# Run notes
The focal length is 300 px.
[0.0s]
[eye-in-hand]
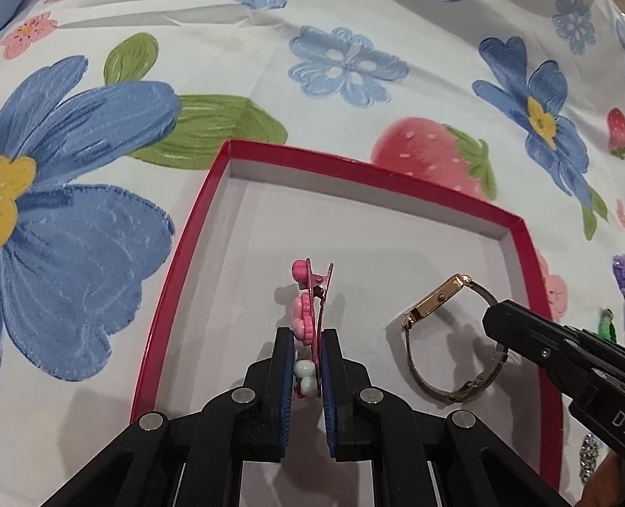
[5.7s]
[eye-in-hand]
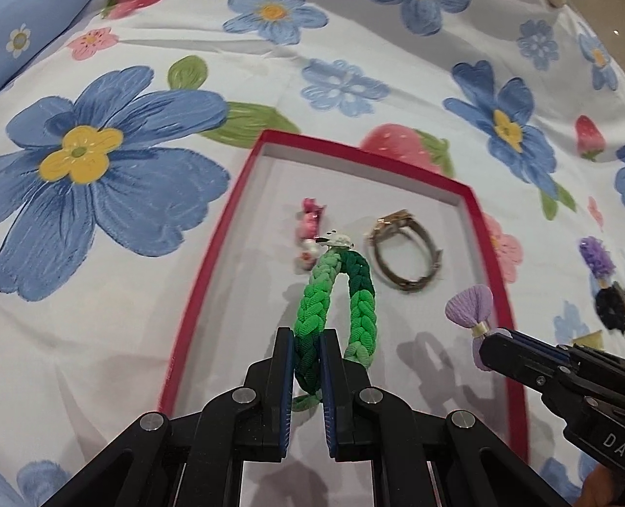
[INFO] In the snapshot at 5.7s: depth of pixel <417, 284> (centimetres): 21.0
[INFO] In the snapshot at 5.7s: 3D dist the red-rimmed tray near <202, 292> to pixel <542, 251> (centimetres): 36.6
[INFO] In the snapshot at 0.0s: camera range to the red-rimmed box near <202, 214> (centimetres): 13.9
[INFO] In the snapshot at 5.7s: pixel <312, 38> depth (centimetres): 34.2
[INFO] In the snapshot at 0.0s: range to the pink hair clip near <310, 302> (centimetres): 12.7
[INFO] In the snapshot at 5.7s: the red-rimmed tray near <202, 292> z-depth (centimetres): 15.7
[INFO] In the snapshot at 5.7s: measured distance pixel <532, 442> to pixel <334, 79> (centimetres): 44.1
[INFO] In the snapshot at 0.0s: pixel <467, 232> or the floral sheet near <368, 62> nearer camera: pixel <467, 232>
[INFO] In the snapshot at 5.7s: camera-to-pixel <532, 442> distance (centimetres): 15.4
